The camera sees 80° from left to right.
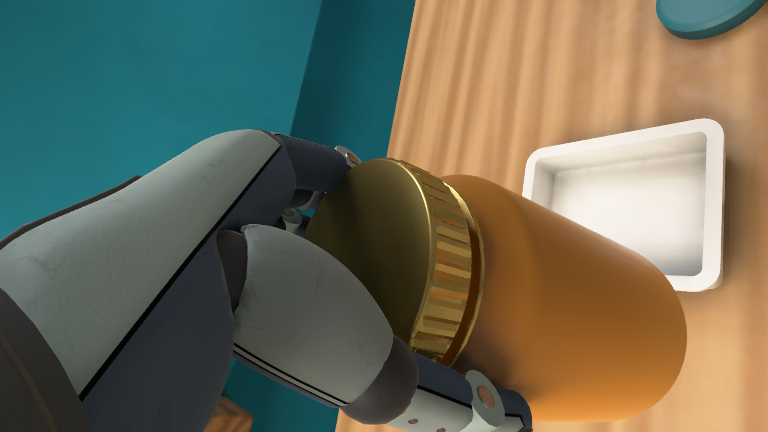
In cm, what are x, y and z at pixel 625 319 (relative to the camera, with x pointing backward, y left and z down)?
(-14.8, -7.8, 3.4)

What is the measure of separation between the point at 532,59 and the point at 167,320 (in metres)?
0.694

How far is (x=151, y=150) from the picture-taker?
1065mm

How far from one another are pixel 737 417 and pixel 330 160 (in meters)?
0.434

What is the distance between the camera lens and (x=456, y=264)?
0.363 ft

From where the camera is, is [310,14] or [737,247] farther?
[310,14]

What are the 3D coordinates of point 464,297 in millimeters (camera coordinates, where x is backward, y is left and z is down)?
(-111, -20, 20)

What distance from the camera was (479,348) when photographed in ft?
0.389

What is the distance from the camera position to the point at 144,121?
1.060m

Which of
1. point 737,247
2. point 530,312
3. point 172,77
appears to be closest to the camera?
point 530,312

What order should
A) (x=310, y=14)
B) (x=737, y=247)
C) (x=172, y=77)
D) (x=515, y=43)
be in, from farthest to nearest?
(x=310, y=14)
(x=172, y=77)
(x=515, y=43)
(x=737, y=247)

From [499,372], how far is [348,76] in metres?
1.667

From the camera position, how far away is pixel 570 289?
0.129 m

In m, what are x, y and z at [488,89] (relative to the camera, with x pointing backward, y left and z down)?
(-0.716, -0.164, -0.199)

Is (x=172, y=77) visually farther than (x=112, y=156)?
Yes

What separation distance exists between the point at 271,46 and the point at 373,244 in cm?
129.2

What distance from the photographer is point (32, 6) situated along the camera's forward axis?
0.940 meters

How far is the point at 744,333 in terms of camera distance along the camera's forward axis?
39.2 centimetres

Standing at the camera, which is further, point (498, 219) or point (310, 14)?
point (310, 14)

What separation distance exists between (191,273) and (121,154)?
1120 mm

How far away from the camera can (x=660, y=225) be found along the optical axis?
0.465m

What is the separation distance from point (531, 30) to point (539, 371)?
2.185 feet

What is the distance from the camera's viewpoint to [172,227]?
7.2cm
